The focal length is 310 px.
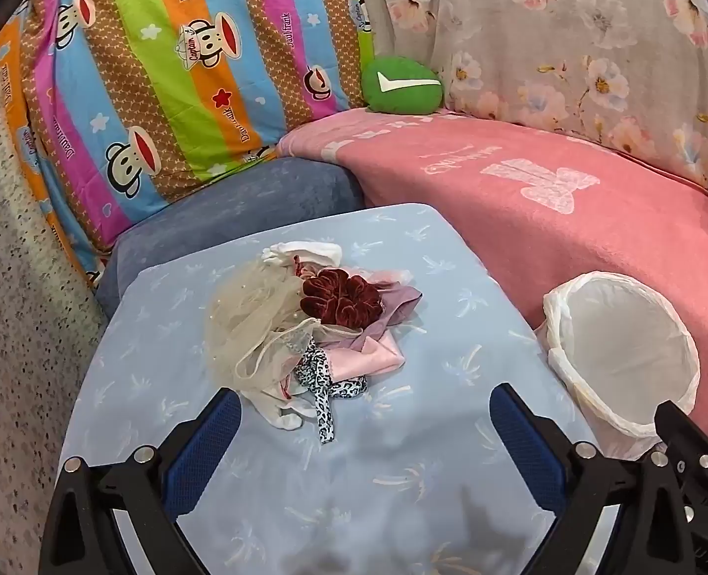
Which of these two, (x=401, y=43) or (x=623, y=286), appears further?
(x=401, y=43)

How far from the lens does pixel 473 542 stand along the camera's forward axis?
158 mm

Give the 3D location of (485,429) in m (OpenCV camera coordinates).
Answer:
(0.117, 0.126, 0.233)

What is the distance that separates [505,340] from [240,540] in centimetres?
33.3

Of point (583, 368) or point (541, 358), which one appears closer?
point (541, 358)

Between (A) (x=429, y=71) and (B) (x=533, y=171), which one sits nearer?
(B) (x=533, y=171)

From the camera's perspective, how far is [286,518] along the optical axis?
0.640ft

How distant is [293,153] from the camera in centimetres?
100.9

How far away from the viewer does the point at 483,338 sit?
310 millimetres

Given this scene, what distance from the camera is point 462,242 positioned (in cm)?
45.9

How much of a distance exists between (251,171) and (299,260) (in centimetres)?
80.1

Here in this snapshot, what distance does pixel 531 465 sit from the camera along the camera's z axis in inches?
2.69

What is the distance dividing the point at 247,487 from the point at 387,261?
34.2 cm

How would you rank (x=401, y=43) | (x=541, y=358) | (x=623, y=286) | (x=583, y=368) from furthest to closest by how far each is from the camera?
(x=401, y=43) → (x=583, y=368) → (x=623, y=286) → (x=541, y=358)

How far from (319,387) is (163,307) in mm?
355

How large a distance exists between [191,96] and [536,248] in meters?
1.019

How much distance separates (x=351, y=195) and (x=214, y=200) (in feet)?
1.373

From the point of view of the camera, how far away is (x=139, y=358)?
14.39 inches

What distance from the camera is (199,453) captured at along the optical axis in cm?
7.2

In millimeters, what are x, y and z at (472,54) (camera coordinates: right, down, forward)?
(437, -896, 843)

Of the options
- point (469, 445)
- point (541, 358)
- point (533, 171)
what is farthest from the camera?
point (533, 171)

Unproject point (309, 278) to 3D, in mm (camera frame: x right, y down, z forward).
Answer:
(-51, -11, 347)

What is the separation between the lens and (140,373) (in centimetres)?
34.3
